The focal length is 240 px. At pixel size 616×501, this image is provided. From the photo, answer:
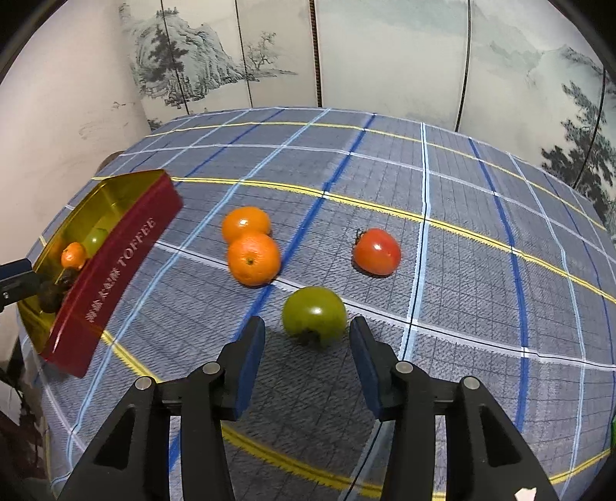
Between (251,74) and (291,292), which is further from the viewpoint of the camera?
(251,74)

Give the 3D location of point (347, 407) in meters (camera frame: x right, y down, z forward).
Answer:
(0.024, 0.083, 0.115)

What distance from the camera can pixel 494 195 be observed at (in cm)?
22.9

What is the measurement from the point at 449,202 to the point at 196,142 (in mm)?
450

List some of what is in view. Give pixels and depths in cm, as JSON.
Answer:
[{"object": "green tomato", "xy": [314, 316], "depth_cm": 12.1}, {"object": "desk", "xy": [462, 216], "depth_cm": 20.6}, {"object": "red tomato", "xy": [377, 251], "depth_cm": 15.4}]

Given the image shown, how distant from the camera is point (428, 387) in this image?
63 mm

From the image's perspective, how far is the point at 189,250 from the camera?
7.98 inches

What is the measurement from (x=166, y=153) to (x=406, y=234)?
1.499 feet

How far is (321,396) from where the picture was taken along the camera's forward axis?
0.121 metres

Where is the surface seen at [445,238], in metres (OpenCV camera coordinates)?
(0.127, -0.021, 0.188)

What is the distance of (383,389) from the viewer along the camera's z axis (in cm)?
6.8

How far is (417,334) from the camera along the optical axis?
13.9 cm

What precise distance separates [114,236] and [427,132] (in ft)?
1.621

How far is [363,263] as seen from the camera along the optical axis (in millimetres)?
160

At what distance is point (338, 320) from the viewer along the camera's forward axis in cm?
12.3

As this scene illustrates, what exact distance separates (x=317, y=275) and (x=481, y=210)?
0.676ft

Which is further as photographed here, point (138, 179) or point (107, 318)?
point (138, 179)

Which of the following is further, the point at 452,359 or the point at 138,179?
the point at 138,179
